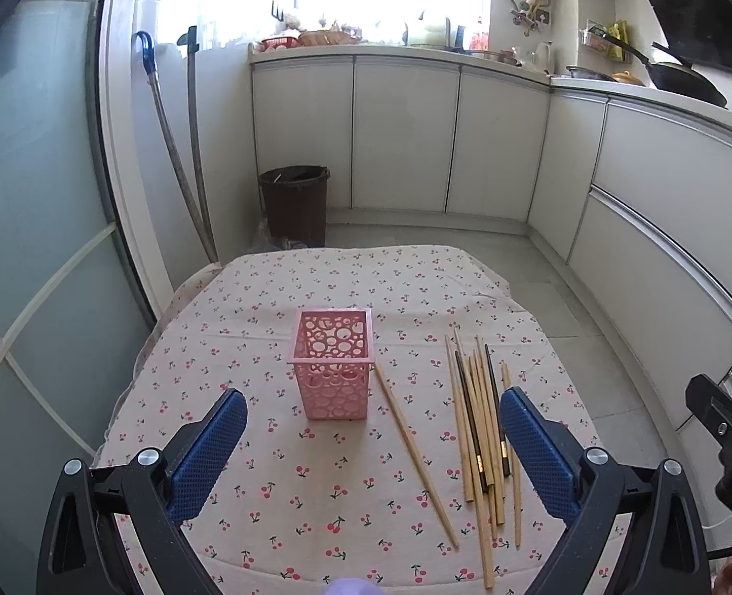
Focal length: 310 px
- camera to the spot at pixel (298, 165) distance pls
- 46.3in
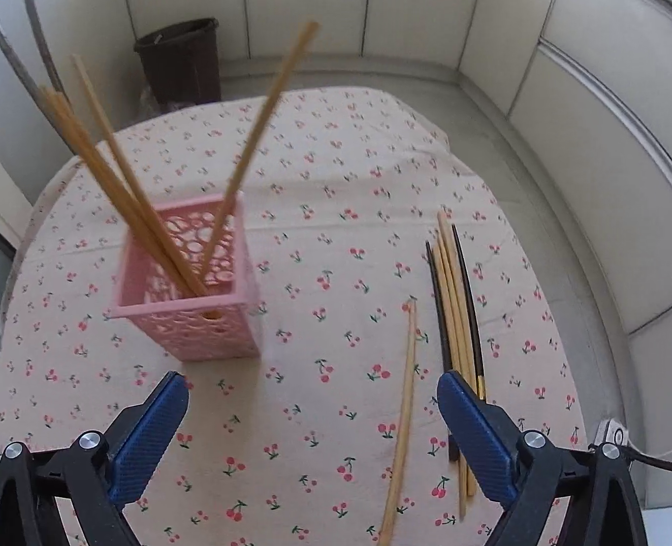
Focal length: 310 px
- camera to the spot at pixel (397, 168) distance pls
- 13.1in
